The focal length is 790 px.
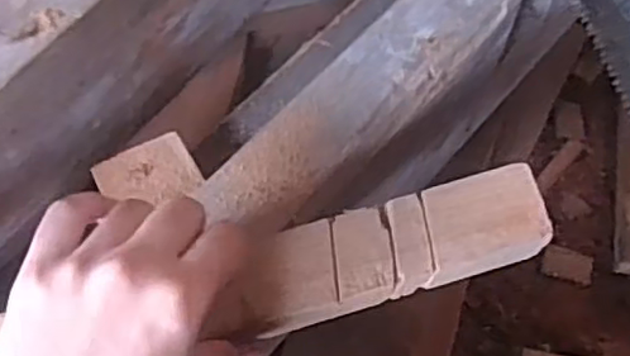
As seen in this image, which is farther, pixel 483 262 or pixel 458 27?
pixel 458 27

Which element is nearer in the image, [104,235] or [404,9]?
[104,235]

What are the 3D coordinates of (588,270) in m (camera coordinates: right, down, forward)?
(0.271, 0.092, 0.798)

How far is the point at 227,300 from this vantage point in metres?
0.328

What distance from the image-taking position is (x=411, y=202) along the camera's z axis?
358mm

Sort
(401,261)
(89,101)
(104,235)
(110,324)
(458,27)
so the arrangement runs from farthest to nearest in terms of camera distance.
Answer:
(89,101), (458,27), (401,261), (104,235), (110,324)

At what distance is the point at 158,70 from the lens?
53.8 centimetres

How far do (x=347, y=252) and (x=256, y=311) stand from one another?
0.158 ft

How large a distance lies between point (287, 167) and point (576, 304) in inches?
19.39

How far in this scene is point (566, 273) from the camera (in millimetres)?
792

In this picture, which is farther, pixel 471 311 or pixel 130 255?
pixel 471 311

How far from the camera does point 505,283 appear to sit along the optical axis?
2.589 ft

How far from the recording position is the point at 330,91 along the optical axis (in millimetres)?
417

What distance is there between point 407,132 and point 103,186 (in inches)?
7.20

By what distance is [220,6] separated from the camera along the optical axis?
0.564m

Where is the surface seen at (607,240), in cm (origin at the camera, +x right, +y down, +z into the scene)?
(29.4, 6.3, 81.4)

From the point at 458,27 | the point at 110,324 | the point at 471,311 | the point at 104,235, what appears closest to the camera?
the point at 110,324

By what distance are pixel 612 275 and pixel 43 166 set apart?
57.2cm

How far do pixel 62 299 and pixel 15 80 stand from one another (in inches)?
7.82

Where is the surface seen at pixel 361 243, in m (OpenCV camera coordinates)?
(0.020, 0.029, 0.346)

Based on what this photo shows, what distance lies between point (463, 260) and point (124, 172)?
0.718ft

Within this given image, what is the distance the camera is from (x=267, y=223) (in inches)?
14.69

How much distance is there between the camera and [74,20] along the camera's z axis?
0.437m
